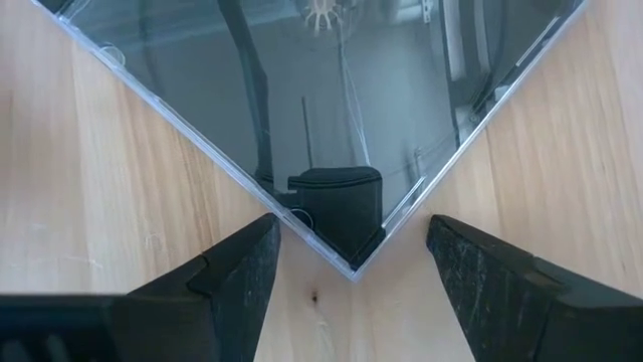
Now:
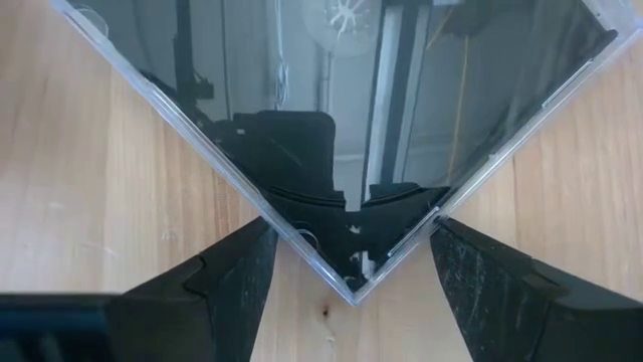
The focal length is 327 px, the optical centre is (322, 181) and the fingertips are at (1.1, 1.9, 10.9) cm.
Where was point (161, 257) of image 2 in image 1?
[146, 262]
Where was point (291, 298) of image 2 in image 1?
[279, 286]
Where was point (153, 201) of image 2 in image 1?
[132, 208]
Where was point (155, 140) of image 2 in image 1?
[126, 143]
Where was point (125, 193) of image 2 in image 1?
[103, 203]
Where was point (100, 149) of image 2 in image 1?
[74, 161]
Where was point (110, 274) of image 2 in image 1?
[97, 284]
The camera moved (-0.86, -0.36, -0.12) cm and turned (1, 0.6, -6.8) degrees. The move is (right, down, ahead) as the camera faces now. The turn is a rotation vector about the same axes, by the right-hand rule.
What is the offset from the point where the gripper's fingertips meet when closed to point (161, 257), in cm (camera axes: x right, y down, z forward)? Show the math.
In image 1: (146, 262)
Lens distortion: small
With the camera's turn undone = (146, 262) rotated by (-1, -0.6, 6.8) degrees = (132, 247)
Disparity in x = 132 - 161 = -29 px
Pixels from centre = 132 - 322 = -190 px
Depth = (focal length * move right - pixels from centre * move ahead) / disparity = (327 * (-0.86) - (-190) * (-0.12)) / (-29) = (-281.22 - 22.8) / (-29) = -304.02 / (-29) = 10.5 cm
Right of the camera = (x - centre x) * depth / focal length = (161 - 322) * 10.5 / 327 = -5.2 cm
Down from the camera = (y - centre y) * depth / focal length = (257 - 181) * 10.5 / 327 = 2.4 cm
From the fingertips = (right, down, depth) - fingertips = (-5.2, 2.4, 10.5) - (1.1, 1.9, 10.9) = (-6.3, 0.5, -0.4) cm
Would the fingertips close on that exact spot? no
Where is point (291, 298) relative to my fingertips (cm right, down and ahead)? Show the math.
In image 1: (279, 286)
Lens distortion: small
With the camera's turn undone = (279, 286) rotated by (-1, -0.6, 6.8) degrees = (263, 286)
Disparity in x = 263 - 291 = -28 px
Pixels from centre = 263 - 322 = -59 px
Depth = (focal length * move right - pixels from centre * move ahead) / disparity = (327 * (-0.86) - (-59) * (-0.12)) / (-28) = (-281.22 - 7.08) / (-28) = -288.3 / (-28) = 10.3 cm
Right of the camera = (x - centre x) * depth / focal length = (291 - 322) * 10.3 / 327 = -1.0 cm
Down from the camera = (y - centre y) * depth / focal length = (298 - 181) * 10.3 / 327 = 3.7 cm
From the fingertips = (right, down, depth) - fingertips = (-1.0, 3.7, 10.3) - (1.1, 1.9, 10.9) = (-2.1, 1.8, -0.6) cm
Would the fingertips close on that exact spot? maybe
